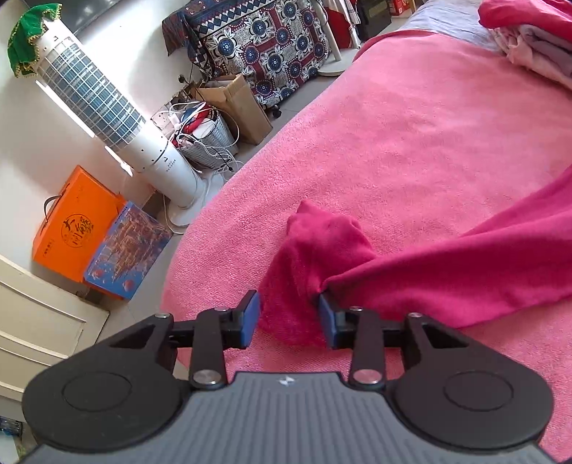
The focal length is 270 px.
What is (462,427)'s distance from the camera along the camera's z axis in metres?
0.037

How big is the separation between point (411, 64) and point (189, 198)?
1.003 meters

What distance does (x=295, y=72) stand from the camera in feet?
3.912

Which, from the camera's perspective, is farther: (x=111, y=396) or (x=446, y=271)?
(x=446, y=271)

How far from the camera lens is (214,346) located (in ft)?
0.240

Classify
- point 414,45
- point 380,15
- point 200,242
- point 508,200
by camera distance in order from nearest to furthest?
1. point 508,200
2. point 200,242
3. point 414,45
4. point 380,15

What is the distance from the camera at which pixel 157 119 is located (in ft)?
3.458

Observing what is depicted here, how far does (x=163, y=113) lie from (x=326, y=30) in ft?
3.067

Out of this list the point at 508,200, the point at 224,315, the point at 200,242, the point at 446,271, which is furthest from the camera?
the point at 200,242

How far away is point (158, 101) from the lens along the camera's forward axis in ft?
3.479

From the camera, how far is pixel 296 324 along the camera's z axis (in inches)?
5.74

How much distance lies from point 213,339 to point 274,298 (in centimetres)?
7.8

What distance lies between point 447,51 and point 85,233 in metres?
1.195

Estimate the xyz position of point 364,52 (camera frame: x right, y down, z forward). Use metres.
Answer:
(0.104, -0.239, 0.294)

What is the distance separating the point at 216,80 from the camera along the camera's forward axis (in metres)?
1.022

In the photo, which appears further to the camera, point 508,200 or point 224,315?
point 508,200

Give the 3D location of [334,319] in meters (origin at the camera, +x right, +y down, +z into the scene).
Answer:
(0.019, 0.034, 0.102)

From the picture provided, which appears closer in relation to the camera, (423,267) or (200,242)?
(423,267)

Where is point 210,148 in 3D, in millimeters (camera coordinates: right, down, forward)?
(-308, -338, 1043)

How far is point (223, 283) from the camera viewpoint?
0.192 meters

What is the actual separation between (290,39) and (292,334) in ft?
4.480

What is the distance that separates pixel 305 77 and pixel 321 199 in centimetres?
130.0

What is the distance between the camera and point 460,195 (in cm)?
16.6
